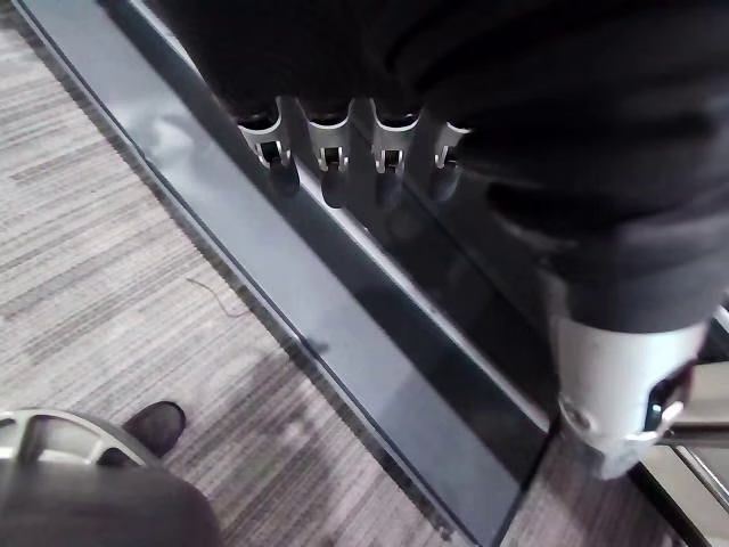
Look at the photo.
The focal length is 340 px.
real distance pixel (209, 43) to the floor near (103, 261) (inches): 24.7
